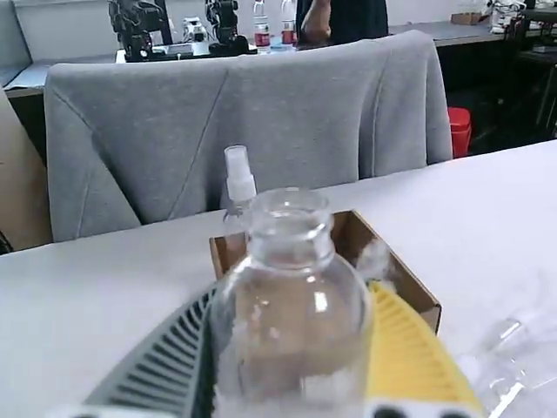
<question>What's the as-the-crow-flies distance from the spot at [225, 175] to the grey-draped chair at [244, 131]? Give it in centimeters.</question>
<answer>6.9cm</answer>
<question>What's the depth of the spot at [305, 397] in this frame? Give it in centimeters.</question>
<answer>9.7cm</answer>
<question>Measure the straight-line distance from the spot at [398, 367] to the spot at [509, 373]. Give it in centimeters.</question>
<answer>26.4cm</answer>
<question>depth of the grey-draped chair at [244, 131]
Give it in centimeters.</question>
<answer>49.8cm</answer>
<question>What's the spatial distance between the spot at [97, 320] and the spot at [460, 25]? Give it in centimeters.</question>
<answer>234.0cm</answer>
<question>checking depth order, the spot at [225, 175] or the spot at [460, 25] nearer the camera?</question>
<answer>the spot at [225, 175]</answer>
